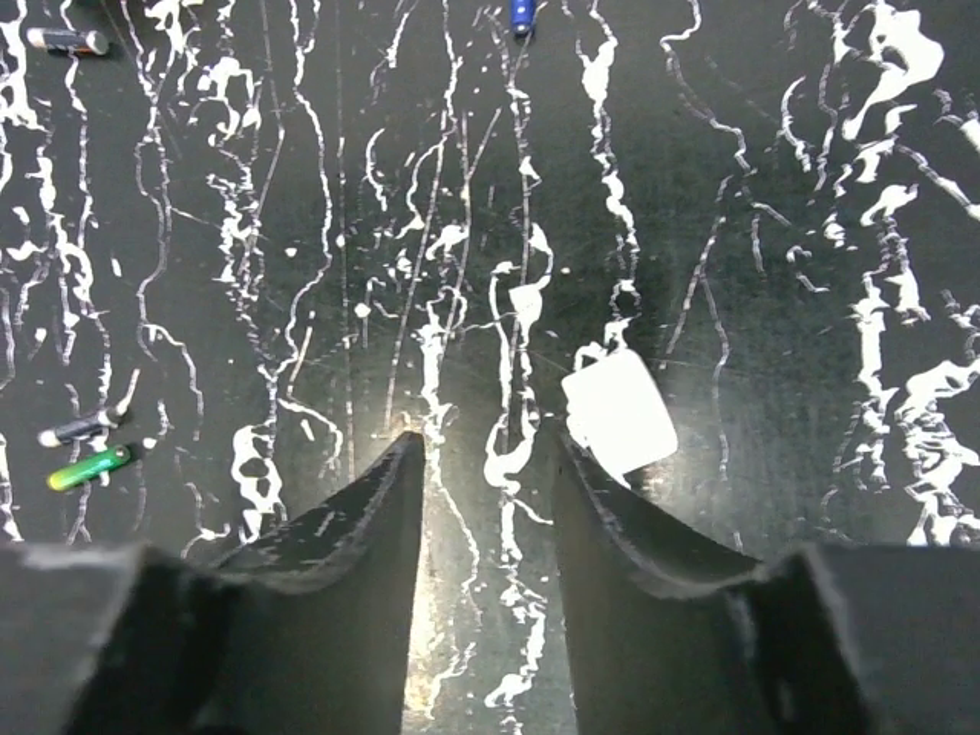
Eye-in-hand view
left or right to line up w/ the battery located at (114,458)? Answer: Left
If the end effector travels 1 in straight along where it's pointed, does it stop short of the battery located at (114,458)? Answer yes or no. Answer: Yes
